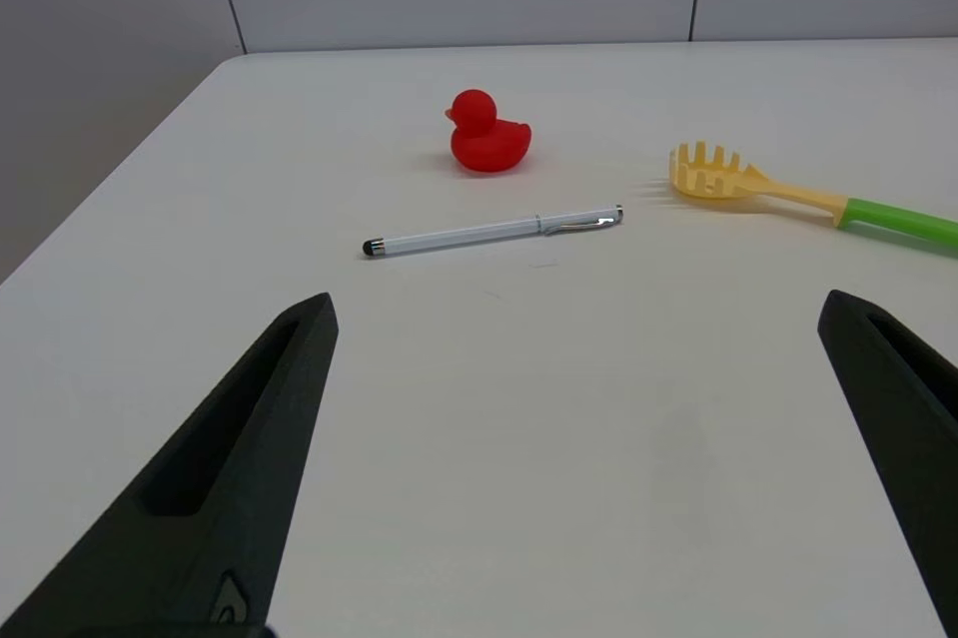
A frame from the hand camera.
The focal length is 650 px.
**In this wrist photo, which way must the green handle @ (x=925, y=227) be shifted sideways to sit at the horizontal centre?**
Left.

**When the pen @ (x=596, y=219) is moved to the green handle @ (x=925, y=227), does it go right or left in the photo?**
Right.

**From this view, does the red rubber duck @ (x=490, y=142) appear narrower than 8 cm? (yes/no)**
Yes.

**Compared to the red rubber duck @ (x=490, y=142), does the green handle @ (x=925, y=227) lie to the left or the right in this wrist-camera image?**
Right.

